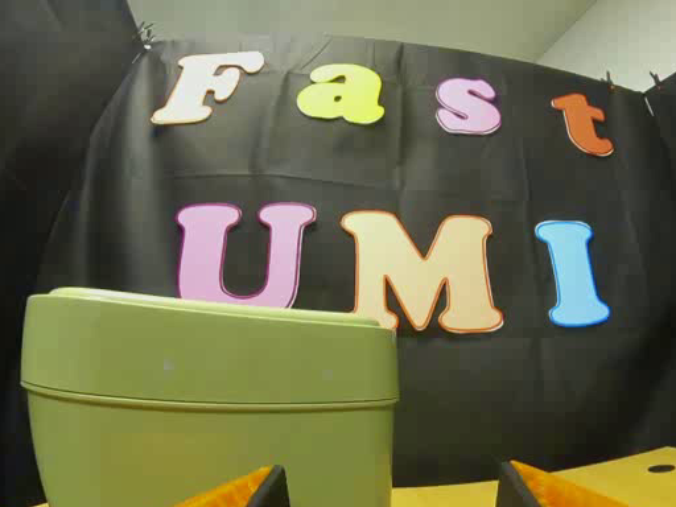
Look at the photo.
Query: what depth is the green desktop bin @ <206, 477> at
Result: 13.6 cm
Query: Could you tell me how far apart the green desktop bin @ <206, 477> and the surface at <365, 295> really are?
Result: 68.1 cm
Query: Which is closest to the camera between the surface at <365, 295> and the surface at <272, 24>?
Result: the surface at <365, 295>
